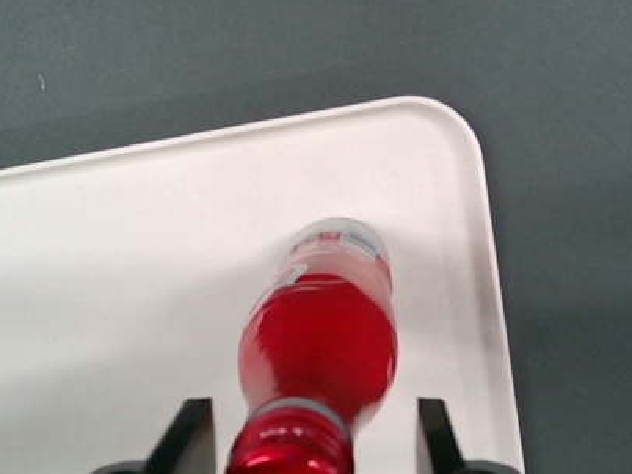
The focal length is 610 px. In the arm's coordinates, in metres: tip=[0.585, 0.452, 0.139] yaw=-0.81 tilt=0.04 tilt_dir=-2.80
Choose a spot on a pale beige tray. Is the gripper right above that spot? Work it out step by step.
Pale beige tray: pixel (24, 314)
Where the gripper would land: (306, 428)
Offset right in the image ≈ -0.159 m
Offset up in the image ≈ -0.017 m (as if seen from straight overhead; perspective puts the point's pixel above the landing spot)
Image right, in the arm's axes = (cos(yaw), sin(yaw)) = (cos(-0.81), sin(-0.81)) = (0.689, -0.724)
Image up, in the arm's axes = (-sin(yaw), cos(yaw)) = (0.724, 0.689)
Move = offset right * image right + offset up * image up = -0.159 * (0.689, -0.724) + (-0.017) * (0.724, 0.689) = (-0.122, 0.103) m
New position = tip + move = (0.585, 0.452) + (-0.122, 0.103) = (0.463, 0.555) m
Distance to move = sqrt((-0.122)^2 + 0.103^2) = 0.160 m
Lined up (within 0.02 m)? 0.160 >= 0.02, so no
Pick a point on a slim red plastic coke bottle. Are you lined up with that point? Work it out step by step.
Slim red plastic coke bottle: pixel (314, 361)
Where the gripper would land: (306, 428)
Offset right in the image ≈ 0.002 m
Offset up in the image ≈ 0.015 m
Image right, in the arm's axes = (cos(yaw), sin(yaw)) = (cos(-0.81), sin(-0.81)) = (0.689, -0.724)
Image up, in the arm's axes = (-sin(yaw), cos(yaw)) = (0.724, 0.689)
Move = offset right * image right + offset up * image up = 0.002 * (0.689, -0.724) + 0.015 * (0.724, 0.689) = (0.012, 0.009) m
New position = tip + move = (0.585, 0.452) + (0.012, 0.009) = (0.597, 0.461) m
Distance to move = sqrt(0.012^2 + 0.009^2) = 0.015 m
Lined up (within 0.02 m)? 0.015 < 0.02, so yes
